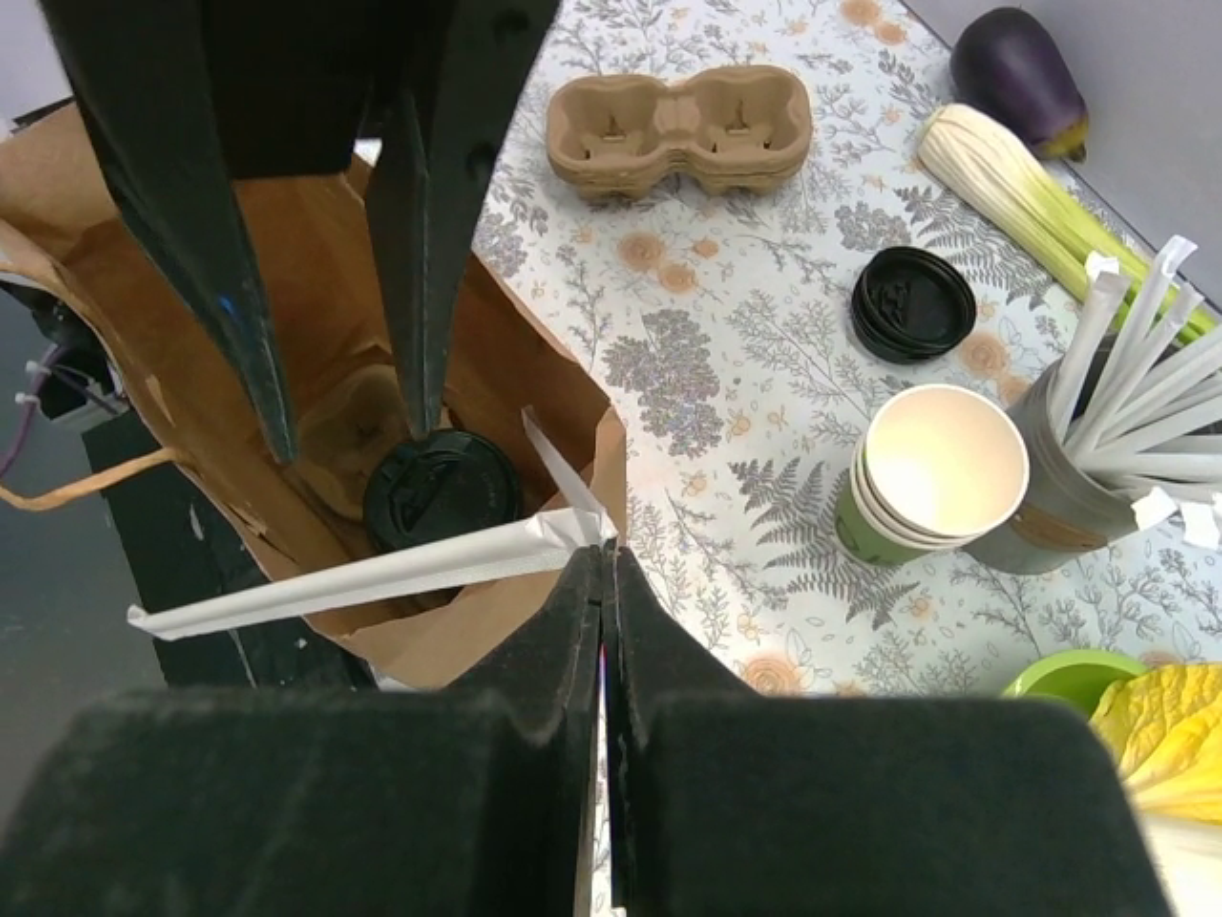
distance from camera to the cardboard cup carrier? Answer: 23.8 inches
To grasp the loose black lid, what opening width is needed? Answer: 3.6 inches
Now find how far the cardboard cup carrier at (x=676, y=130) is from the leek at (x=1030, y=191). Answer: 11.5 inches
